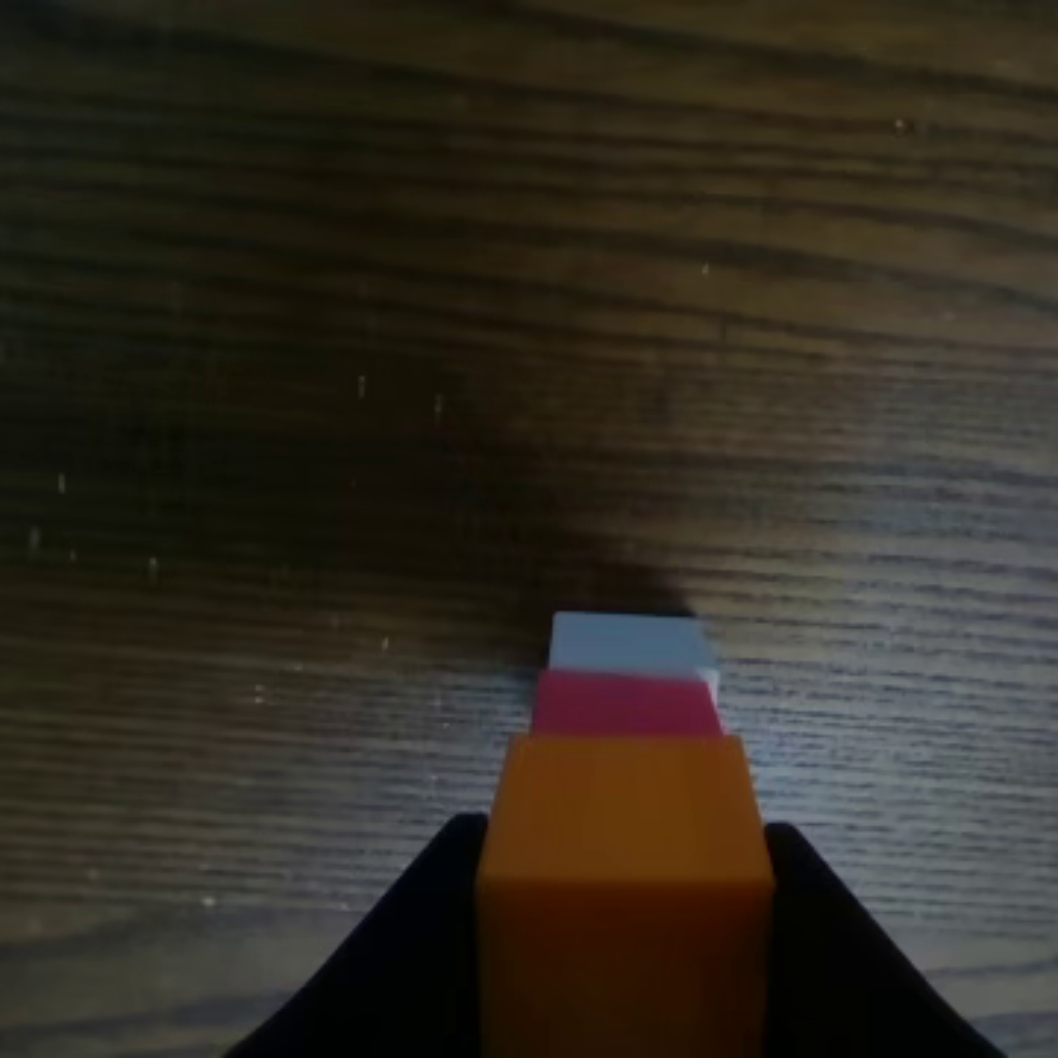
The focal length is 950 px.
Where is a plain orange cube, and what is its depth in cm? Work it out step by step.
Pixel: (621, 880)
Edges: (477, 896), (771, 896)
Size in the image = 771 - 477 = 294 px
Physical size ≈ 2.5 cm
Distance = focal length · physical size / size in the image = 950 · 2.5 / 294 = 8.1 cm
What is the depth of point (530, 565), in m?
0.166
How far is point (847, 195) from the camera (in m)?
0.156
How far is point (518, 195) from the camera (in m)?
0.154
